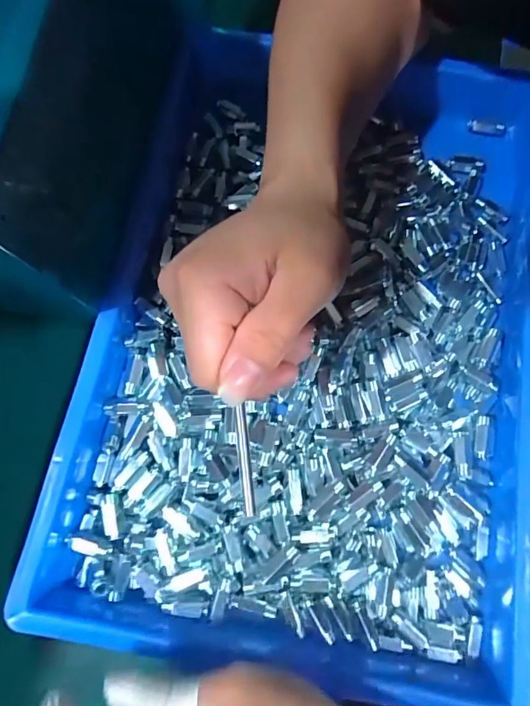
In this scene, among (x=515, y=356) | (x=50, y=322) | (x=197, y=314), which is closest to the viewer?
(x=197, y=314)

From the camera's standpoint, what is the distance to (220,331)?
0.635ft

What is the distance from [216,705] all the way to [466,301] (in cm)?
27.8

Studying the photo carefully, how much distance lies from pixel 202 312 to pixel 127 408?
141mm

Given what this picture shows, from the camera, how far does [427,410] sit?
29.6cm

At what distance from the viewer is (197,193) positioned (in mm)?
348

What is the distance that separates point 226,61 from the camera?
0.349 meters

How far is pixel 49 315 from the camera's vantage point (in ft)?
1.096

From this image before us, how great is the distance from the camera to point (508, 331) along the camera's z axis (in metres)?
0.311

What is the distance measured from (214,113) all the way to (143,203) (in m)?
0.095

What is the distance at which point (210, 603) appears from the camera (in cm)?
28.1

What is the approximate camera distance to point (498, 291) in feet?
1.037

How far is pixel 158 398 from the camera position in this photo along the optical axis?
12.27 inches

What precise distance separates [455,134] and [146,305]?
0.922 feet

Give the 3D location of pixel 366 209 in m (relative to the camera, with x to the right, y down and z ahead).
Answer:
(0.078, -0.110, 0.337)

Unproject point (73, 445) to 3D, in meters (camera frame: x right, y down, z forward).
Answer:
(-0.124, 0.060, 0.305)

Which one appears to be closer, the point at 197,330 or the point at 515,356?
the point at 197,330

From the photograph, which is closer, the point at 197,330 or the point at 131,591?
the point at 197,330

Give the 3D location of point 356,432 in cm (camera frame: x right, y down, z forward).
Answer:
(6.1, 5.2, 29.5)

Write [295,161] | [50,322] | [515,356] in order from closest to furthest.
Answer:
[295,161], [515,356], [50,322]

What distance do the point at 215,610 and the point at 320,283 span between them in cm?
21.0

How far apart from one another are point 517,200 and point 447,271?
0.075 metres
